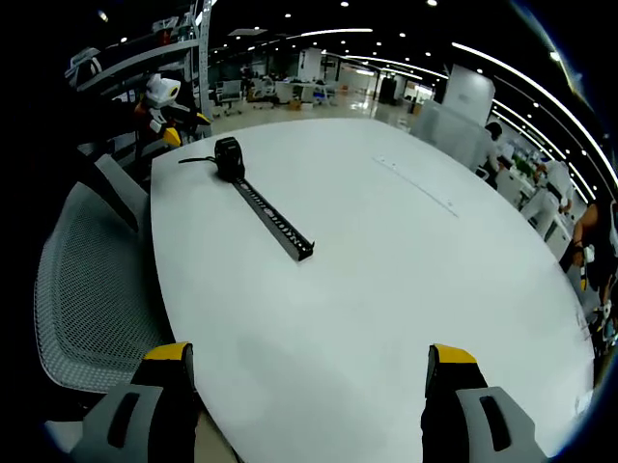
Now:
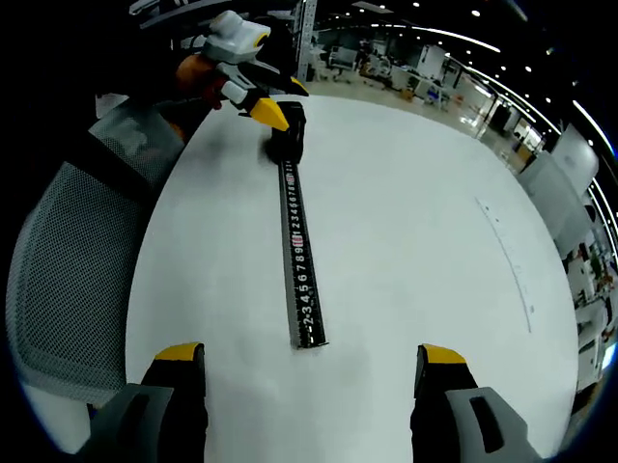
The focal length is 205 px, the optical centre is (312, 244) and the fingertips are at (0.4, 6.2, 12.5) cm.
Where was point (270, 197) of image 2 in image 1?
[239, 207]
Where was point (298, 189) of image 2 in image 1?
[258, 193]
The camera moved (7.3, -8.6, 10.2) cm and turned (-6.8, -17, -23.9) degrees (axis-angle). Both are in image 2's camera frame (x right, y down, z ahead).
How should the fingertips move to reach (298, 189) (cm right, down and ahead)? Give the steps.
Same point in image 1: (258, 193)
Lens distortion: small
Without the rotation = (258, 193) rotated by (6.8, 17, 23.9) degrees = (348, 162)
Parallax in x = 348 − 298 = 50 px
Pixels from centre = 348 − 312 = 36 px
Depth = (focal length × move right − pixels from centre × move ahead) / parallax = (205 × 7.3 − 36 × 10.2) / 50 = (1496.5 − 367.2) / 50 = 1129.3 / 50 = 22.6 cm
Right of the camera ≈ -1.5 cm
Down from the camera ≈ -6.3 cm
Offset = (right, down, depth) − fingertips = (-1.5, -6.3, 22.6) − (0.4, 6.2, 12.5) = (-1.9, -12.5, 10.1) cm
Would closing now pinch that exact spot? no
